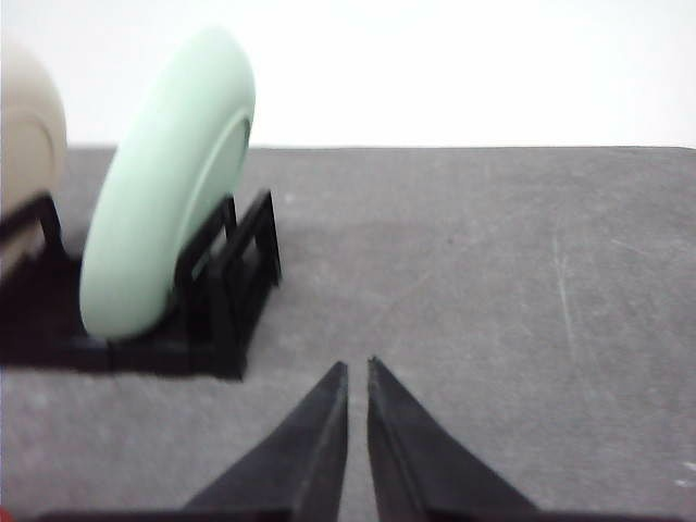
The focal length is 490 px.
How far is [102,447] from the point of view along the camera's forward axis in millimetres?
265

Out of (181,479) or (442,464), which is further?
(181,479)

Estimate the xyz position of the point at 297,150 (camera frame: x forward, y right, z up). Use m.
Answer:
(0.698, -0.085, 0.155)

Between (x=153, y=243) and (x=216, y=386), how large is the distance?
10.9 cm

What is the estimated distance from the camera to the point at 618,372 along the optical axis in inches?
12.00

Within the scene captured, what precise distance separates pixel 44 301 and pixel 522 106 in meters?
0.595

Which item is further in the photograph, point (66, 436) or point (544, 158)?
point (544, 158)

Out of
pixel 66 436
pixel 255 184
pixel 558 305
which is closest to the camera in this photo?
pixel 66 436

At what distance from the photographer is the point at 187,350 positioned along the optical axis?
0.302 m

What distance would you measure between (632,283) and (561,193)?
0.185m

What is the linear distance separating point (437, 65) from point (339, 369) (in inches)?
23.98

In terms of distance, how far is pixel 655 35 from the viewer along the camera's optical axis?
24.16 inches

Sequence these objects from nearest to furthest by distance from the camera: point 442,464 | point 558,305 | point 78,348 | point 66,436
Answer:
1. point 442,464
2. point 66,436
3. point 78,348
4. point 558,305

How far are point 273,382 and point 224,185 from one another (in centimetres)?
12.8

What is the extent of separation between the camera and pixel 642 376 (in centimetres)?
30.1

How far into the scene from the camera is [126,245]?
0.228 m

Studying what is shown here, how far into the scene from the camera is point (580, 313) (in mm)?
357

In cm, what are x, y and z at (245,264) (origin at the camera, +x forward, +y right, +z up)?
(33.6, -7.7, -0.4)

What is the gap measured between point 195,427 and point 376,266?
0.201 m

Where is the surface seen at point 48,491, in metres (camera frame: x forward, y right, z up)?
(0.242, -0.153, -0.114)

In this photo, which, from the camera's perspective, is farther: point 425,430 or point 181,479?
point 181,479

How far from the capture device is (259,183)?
1.953 feet

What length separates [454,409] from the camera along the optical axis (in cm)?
28.3
